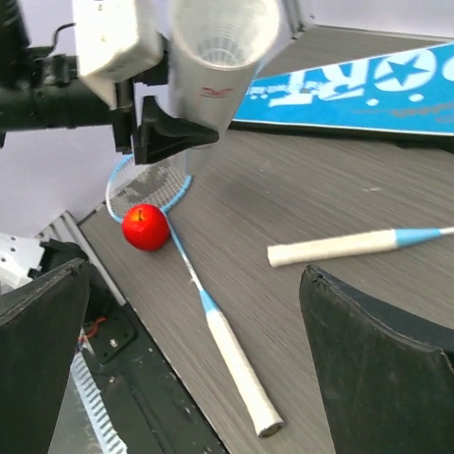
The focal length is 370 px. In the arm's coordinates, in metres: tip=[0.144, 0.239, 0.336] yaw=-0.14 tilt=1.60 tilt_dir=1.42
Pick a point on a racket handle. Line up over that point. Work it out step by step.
Racket handle: pixel (266, 418)
Where the gripper would land: (336, 440)
Error right in the image ≈ -0.062 m
Error up in the image ≈ 0.020 m
Image right, in the arm's axes = (cos(yaw), sin(yaw)) = (cos(-0.14), sin(-0.14)) = (0.990, -0.140)
Image up, in the arm's axes = (-sin(yaw), cos(yaw)) = (0.140, 0.990)
Move = error right × image right + error up × image up = -0.062 × (0.990, -0.140) + 0.020 × (0.140, 0.990) = (-0.059, 0.028) m
Goal = tip + move = (0.144, 0.239) + (-0.059, 0.028) = (0.085, 0.267) m
Distance to move = √((-0.059)² + 0.028²) = 0.065 m
Lined up already (within 0.02 m)? 0.065 ≥ 0.02, so no
